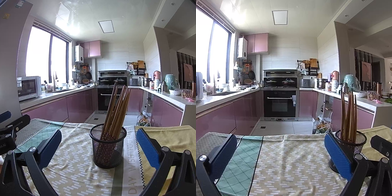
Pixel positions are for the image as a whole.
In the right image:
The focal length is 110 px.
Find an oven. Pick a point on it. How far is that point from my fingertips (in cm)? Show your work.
Where the fingertips would meet: pixel (280, 131), depth ≈ 13.1 cm
Oven: pixel (281, 104), depth ≈ 256.4 cm
Ahead = object depth - fingertip depth = 256.4 - 13.1 = 243.3 cm
Right of the fingertips ≈ 2.9 cm
Down from the fingertips ≈ -1.6 cm
Distance = sqrt(ahead^2 + right^2 + down^2) = sqrt(243.3^2 + 2.9^2 + (-1.6)^2) = 243.3 cm
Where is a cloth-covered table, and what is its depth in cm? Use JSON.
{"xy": [288, 175], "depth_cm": 23.1}
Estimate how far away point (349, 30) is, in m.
1.978
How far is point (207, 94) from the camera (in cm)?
128.1
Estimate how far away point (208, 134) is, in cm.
39.7
